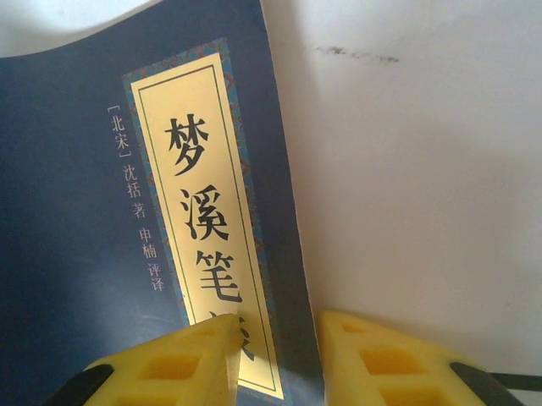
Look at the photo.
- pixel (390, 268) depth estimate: 0.08 m.
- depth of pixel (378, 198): 0.08 m.
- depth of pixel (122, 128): 0.09 m.
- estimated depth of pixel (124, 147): 0.09 m.
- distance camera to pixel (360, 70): 0.07 m.
